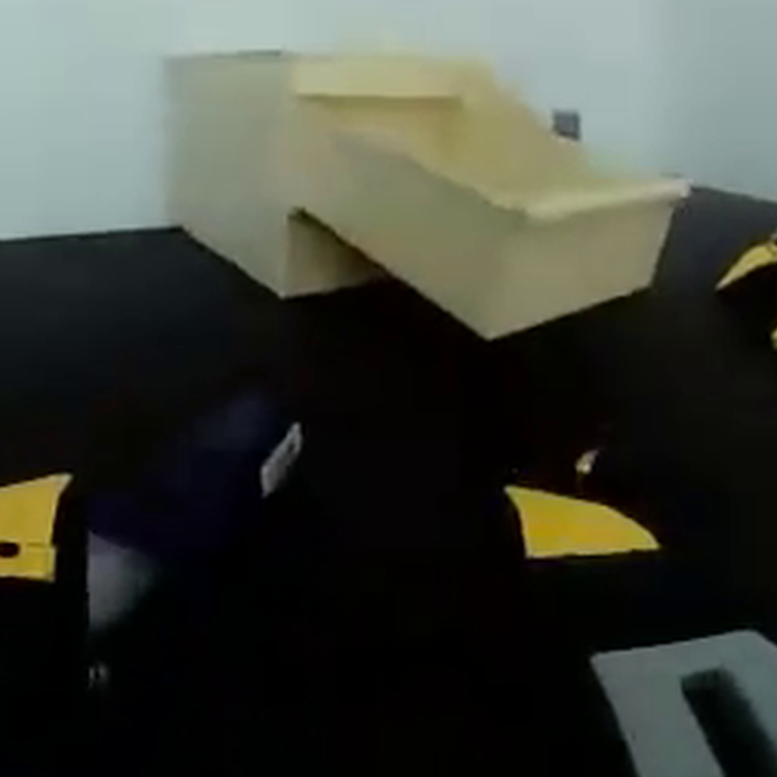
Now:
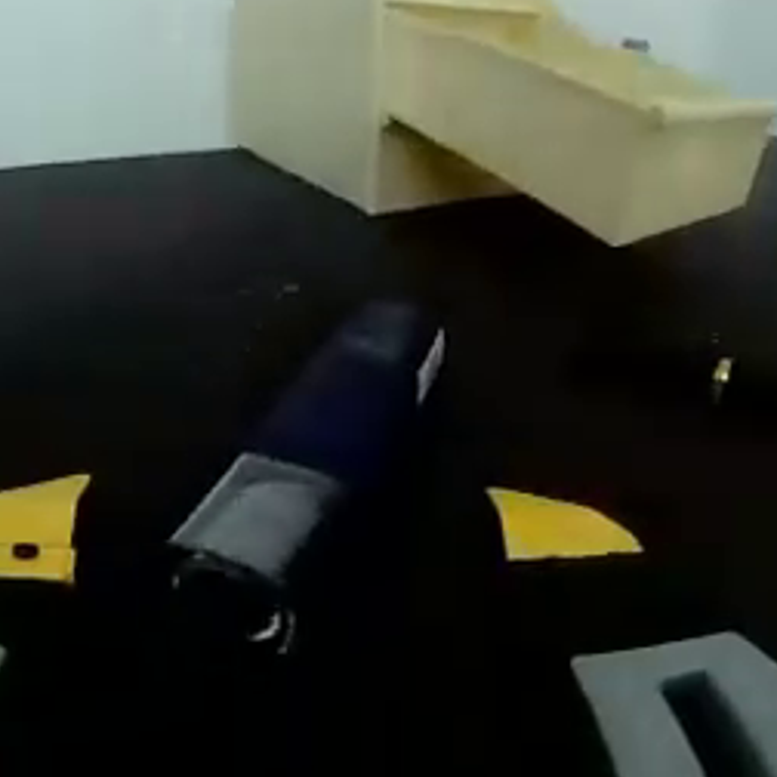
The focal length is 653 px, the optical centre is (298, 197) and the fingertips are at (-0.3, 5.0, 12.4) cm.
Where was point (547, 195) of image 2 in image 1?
[429, 289]
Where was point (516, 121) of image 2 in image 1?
[402, 216]
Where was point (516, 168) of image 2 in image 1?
[402, 261]
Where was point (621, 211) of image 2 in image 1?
[495, 306]
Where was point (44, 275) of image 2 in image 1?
out of view
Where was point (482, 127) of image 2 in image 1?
[374, 221]
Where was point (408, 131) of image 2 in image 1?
[313, 220]
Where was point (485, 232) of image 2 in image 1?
[399, 312]
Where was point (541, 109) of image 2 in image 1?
[423, 205]
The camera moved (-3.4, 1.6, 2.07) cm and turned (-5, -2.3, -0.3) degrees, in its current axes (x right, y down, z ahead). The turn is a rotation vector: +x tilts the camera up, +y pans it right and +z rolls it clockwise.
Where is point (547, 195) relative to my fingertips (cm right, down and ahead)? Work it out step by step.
In image 1: (429, 289)
Lens distortion: too large to triangulate
Depth ~ 25.4 cm
Right of the camera ~ 10.2 cm
Down from the camera ~ -0.1 cm
Offset = (right, down, depth) - fingertips = (10.2, -0.1, 25.4) - (-0.3, 5.0, 12.4) = (10.5, -5.1, 13.0) cm
Would the fingertips close on that exact spot? no
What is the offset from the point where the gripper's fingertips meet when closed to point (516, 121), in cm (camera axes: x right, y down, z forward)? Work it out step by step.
In image 1: (402, 216)
Lens distortion: too large to triangulate
Depth ~ 26.5 cm
Right of the camera ~ 9.3 cm
Down from the camera ~ -3.2 cm
Offset = (right, down, depth) - fingertips = (9.3, -3.2, 26.5) - (-0.3, 5.0, 12.4) = (9.6, -8.2, 14.1) cm
Would the fingertips close on that exact spot? no
